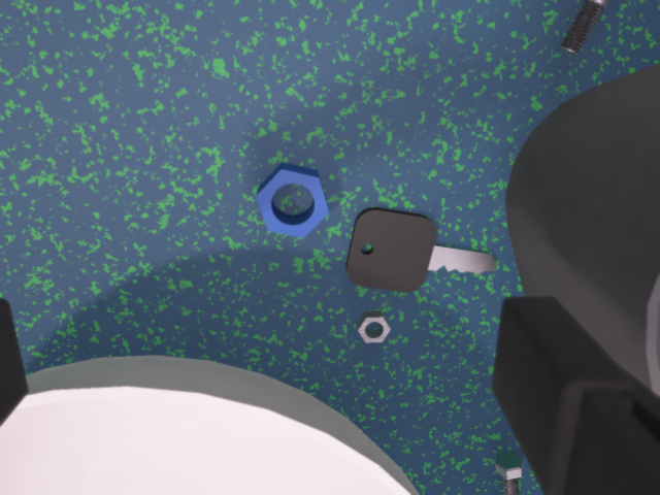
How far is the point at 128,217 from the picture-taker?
170mm

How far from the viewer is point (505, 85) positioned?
0.163 m

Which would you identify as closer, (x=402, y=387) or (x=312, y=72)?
(x=312, y=72)

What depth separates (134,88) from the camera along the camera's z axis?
0.157 meters

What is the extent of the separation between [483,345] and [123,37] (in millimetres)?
152

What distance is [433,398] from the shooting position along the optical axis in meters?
0.203

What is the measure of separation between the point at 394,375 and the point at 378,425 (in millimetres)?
22

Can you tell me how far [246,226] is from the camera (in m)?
0.174

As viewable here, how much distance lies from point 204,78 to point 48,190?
0.059 m

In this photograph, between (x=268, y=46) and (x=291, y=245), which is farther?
(x=291, y=245)

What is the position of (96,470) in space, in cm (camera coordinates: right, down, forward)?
(-8.5, 8.2, 20.0)

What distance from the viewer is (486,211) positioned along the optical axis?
0.581 feet

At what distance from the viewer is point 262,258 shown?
17.8 centimetres

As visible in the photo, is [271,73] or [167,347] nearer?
[271,73]

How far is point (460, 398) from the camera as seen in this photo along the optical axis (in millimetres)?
203

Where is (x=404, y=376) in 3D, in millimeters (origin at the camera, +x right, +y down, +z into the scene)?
(27, 47, 198)

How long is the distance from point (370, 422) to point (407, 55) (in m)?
0.130
